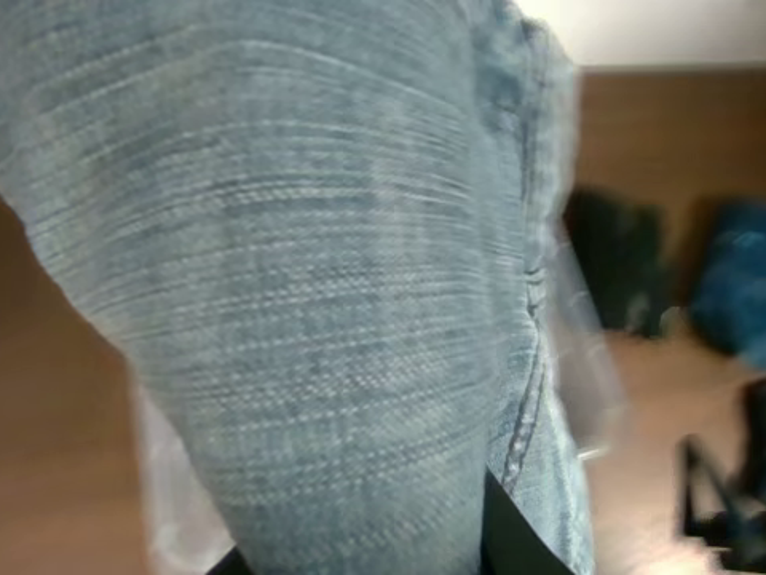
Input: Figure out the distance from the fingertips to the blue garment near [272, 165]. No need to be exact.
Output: roughly 6 cm
